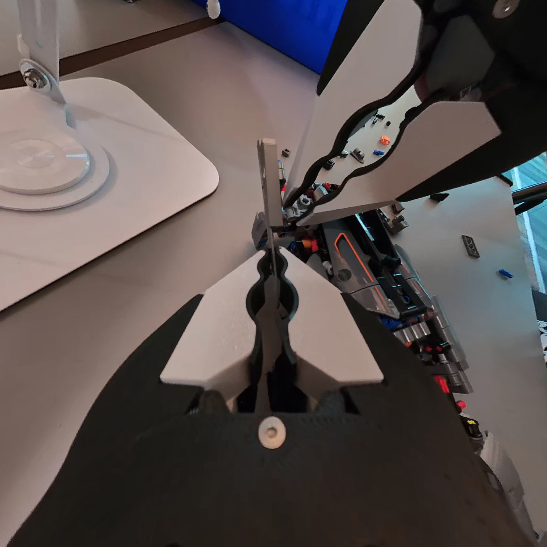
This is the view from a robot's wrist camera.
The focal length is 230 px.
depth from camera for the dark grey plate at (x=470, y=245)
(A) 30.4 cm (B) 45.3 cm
A

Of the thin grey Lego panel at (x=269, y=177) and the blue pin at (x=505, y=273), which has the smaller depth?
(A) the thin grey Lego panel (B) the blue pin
A

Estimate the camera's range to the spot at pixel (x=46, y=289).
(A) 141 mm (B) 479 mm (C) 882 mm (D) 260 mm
A

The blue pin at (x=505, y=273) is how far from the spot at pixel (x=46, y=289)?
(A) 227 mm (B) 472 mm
B

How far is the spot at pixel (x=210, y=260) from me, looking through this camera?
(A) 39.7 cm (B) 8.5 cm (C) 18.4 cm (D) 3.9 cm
C

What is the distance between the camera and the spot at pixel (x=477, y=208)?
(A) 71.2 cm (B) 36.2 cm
B

